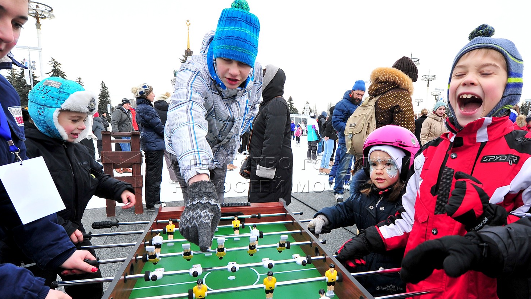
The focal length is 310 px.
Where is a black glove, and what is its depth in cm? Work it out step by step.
Location: (452, 258)
Opposite edges: (402, 263), (500, 252)
Span in the image = √((500 - 402)² + (263 - 252)²) = 99 px
Real span ≈ 20.9 cm
Distance from the camera = focal length · real span / span in the image = 310 · 20.9 / 99 = 65.4 cm
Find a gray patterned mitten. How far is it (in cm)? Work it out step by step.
Location: (200, 214)
Opposite edges: (199, 250), (203, 181)
Span in the image = √((203 - 199)² + (250 - 181)²) = 69 px
Real span ≈ 17.6 cm
Distance from the camera = focal length · real span / span in the image = 310 · 17.6 / 69 = 79.1 cm
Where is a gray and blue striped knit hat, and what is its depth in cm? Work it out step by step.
Location: (512, 67)
Opposite edges: (481, 25), (509, 113)
Span in the image = √((509 - 481)² + (113 - 25)²) = 92 px
Real span ≈ 23.7 cm
Distance from the camera = focal length · real span / span in the image = 310 · 23.7 / 92 = 79.9 cm
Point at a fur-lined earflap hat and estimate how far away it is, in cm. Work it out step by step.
Location: (58, 101)
Opposite edges: (28, 102), (96, 109)
Span in the image = √((96 - 28)² + (109 - 102)²) = 68 px
Real span ≈ 24.6 cm
Distance from the camera = focal length · real span / span in the image = 310 · 24.6 / 68 = 112.1 cm
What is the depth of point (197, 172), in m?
0.87
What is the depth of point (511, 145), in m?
0.76
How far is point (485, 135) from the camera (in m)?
0.80
